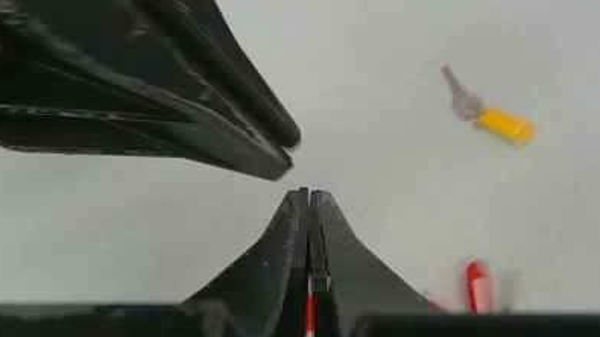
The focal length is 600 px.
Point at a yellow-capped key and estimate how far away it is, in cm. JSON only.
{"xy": [497, 122], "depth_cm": 46.3}
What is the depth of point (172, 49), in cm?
13.2
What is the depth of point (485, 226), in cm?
42.3
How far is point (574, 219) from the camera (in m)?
0.44
